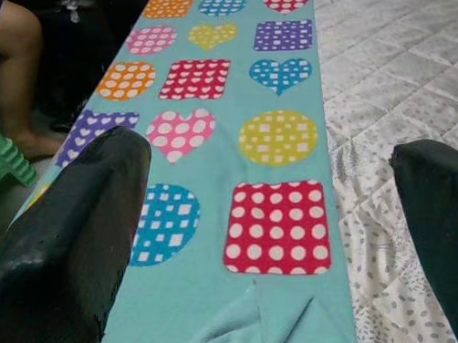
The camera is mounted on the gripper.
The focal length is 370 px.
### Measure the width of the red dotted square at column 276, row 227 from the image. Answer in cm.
13.4

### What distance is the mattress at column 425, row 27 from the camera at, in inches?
32.9

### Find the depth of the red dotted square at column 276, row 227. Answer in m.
0.509

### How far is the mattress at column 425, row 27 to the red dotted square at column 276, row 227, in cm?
61.4

